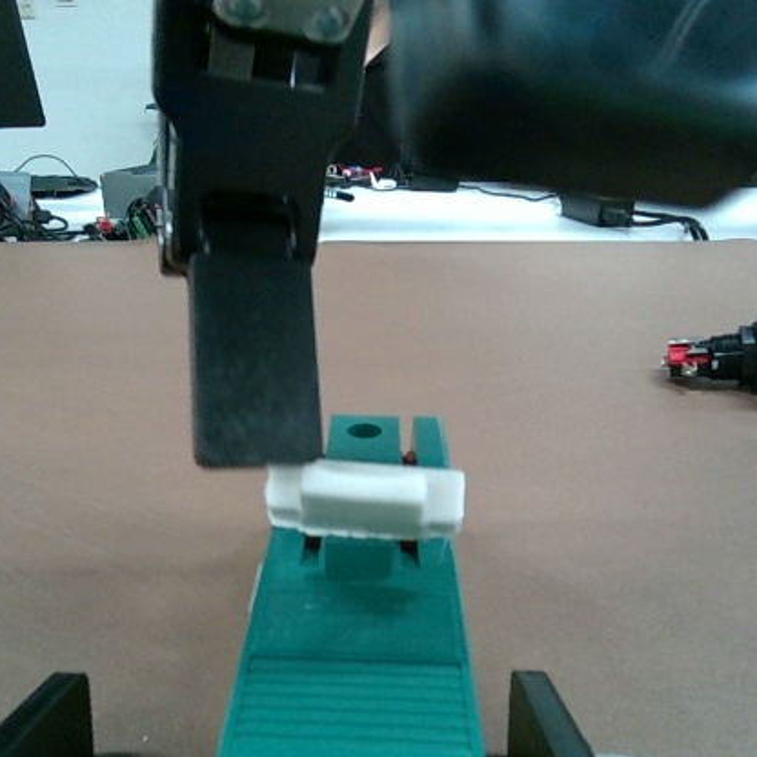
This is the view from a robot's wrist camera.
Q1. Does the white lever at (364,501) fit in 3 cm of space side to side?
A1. yes

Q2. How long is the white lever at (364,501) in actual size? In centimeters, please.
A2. about 3.7 cm

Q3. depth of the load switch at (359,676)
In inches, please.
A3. about 5.0 in

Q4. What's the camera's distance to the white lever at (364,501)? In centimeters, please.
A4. about 12.7 cm

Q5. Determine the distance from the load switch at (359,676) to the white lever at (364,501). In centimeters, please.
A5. about 3.2 cm

